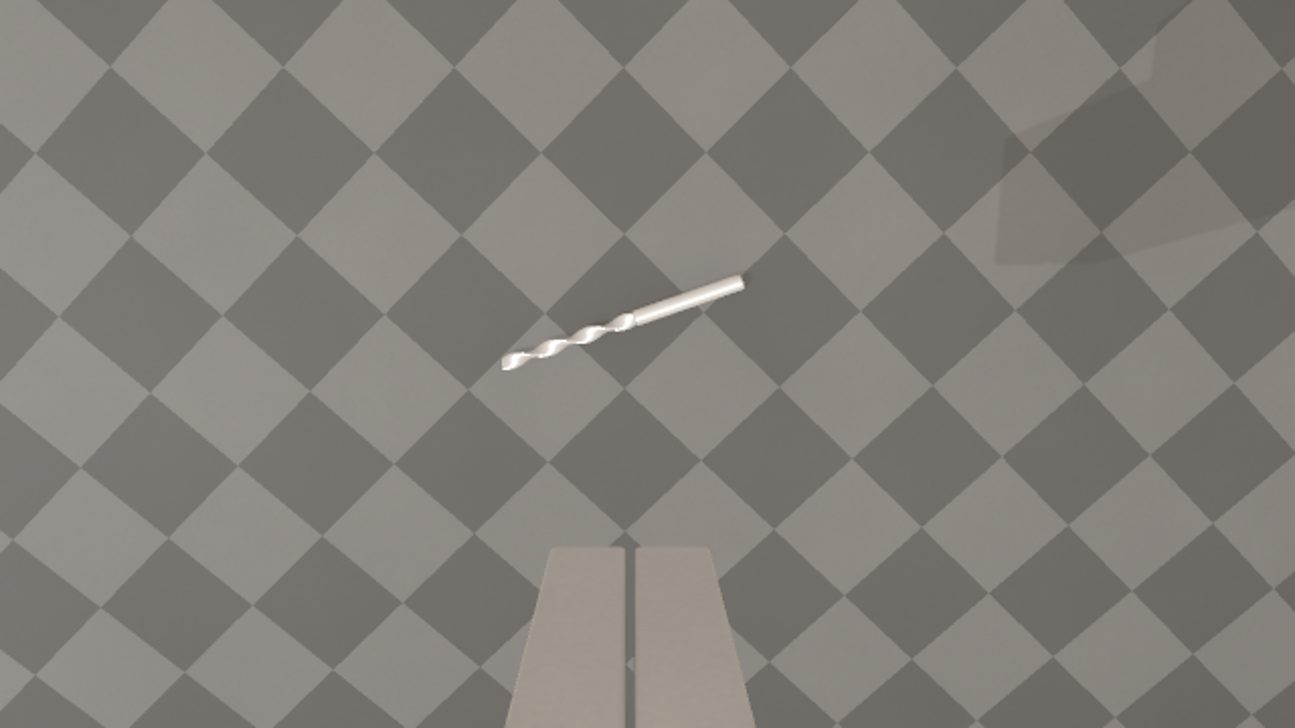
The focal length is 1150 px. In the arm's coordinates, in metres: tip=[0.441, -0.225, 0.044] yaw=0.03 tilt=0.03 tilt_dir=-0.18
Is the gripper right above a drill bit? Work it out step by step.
Drill bit: pixel (630, 320)
Where the gripper would land: (615, 341)
Gap right in the image ≈ 0.003 m
Gap up in the image ≈ 0.005 m
Image right, in the arm's axes = (cos(yaw), sin(yaw)) = (cos(0.03), sin(0.03)) = (1.000, 0.030)
Image up, in the arm's axes = (-sin(yaw), cos(yaw)) = (-0.030, 1.000)
Move = gap right × image right + gap up × image up = 0.003 × (1.000, 0.030) + 0.005 × (-0.030, 1.000) = (0.003, 0.005) m
Target = tip + move = (0.441, -0.225) + (0.003, 0.005) = (0.444, -0.220) m
Length of the move = √(0.003² + 0.005²) = 0.006 m
Lined up (within 0.02 m)? 0.006 < 0.02, so yes
